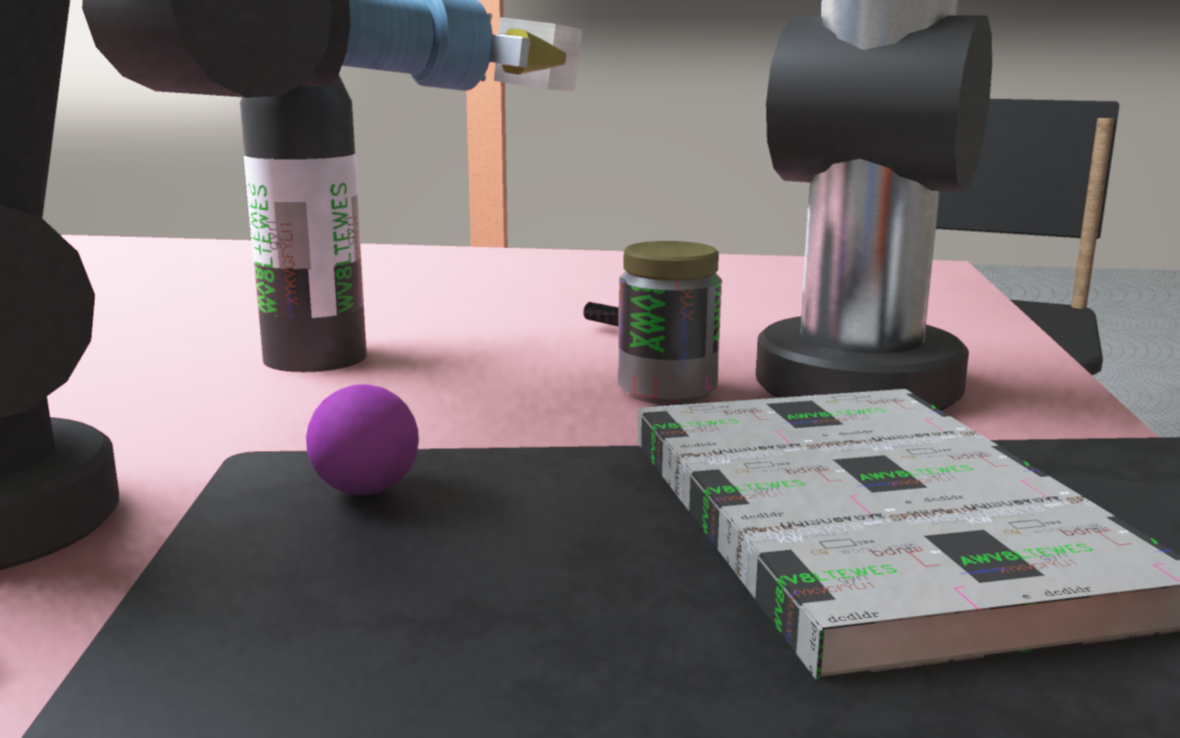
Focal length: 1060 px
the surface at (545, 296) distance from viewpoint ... 39.1 inches
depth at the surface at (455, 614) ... 17.1 inches
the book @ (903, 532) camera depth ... 18.1 inches
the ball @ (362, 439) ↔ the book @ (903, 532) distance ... 10.1 inches
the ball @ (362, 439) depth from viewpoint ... 20.4 inches
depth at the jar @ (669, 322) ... 26.5 inches
